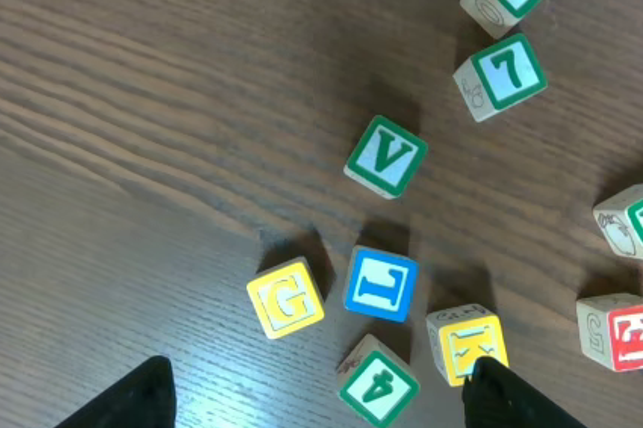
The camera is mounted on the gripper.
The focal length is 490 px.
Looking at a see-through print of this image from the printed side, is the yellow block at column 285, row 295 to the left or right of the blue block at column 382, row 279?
Left.
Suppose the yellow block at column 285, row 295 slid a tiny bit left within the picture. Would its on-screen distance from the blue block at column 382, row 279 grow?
Yes.
